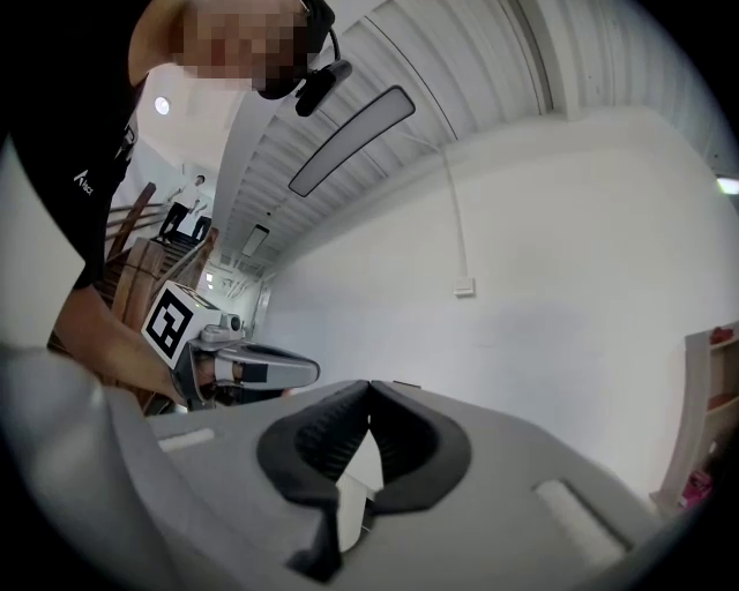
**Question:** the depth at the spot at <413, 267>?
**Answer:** 105.5 cm

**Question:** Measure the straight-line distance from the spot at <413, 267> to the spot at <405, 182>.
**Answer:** 89.1 cm

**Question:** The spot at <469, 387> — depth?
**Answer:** 63.6 cm

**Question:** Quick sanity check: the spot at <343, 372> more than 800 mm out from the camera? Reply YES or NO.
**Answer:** YES

